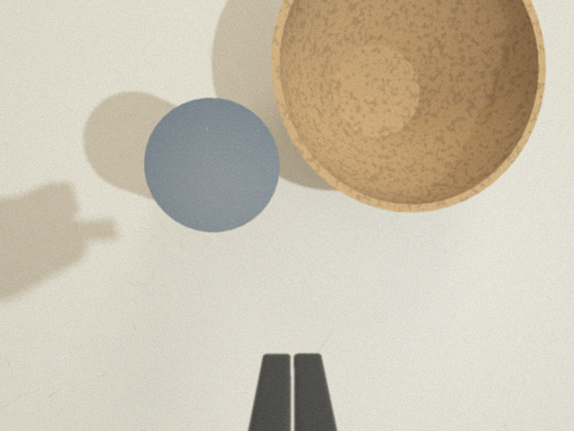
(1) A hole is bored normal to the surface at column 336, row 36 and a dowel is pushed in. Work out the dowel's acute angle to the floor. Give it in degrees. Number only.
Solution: 43
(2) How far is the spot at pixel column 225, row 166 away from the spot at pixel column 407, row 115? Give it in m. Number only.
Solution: 0.131
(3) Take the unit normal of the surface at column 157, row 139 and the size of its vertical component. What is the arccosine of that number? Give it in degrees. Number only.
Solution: 0
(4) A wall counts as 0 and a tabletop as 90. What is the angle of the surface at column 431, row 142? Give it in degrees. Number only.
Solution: 42
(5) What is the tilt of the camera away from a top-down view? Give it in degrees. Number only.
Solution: 8
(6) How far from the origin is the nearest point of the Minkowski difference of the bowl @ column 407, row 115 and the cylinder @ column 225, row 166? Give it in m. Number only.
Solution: 0.010
